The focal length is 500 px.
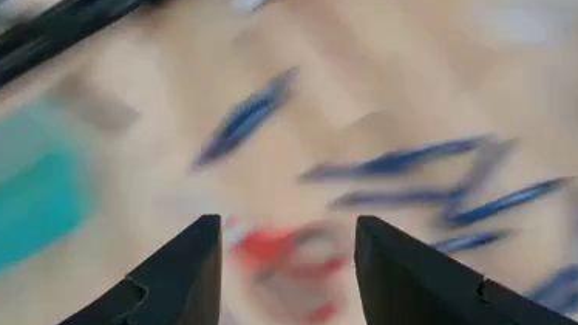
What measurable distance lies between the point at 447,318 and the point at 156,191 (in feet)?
1.37

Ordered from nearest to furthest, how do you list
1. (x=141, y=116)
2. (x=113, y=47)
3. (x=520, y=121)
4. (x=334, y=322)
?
1. (x=334, y=322)
2. (x=520, y=121)
3. (x=141, y=116)
4. (x=113, y=47)

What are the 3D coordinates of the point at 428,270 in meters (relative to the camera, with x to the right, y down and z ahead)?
(0.022, 0.017, 0.081)

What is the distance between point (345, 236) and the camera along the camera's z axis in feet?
1.31

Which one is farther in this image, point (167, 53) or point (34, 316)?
point (167, 53)

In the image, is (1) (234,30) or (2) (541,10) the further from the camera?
(1) (234,30)

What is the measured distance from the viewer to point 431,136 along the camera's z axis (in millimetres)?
426

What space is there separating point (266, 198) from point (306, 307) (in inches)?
3.93

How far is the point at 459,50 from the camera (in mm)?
465

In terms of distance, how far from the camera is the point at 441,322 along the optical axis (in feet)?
0.24

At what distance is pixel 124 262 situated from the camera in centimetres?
43.2

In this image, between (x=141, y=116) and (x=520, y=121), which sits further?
(x=141, y=116)

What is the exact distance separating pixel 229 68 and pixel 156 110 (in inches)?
3.46

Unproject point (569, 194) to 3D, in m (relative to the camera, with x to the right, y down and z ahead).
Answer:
(0.201, 0.022, 0.379)

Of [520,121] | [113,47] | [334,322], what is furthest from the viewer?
[113,47]

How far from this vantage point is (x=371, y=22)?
508 mm

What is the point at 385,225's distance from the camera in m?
0.10

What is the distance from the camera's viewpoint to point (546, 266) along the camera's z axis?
14.07 inches

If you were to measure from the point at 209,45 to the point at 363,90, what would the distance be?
0.611 feet

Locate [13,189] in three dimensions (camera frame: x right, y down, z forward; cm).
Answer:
(-28.9, 2.8, 50.0)

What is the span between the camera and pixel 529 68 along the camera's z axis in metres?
0.44

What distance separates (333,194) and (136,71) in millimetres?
278

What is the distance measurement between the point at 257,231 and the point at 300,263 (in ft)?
0.15
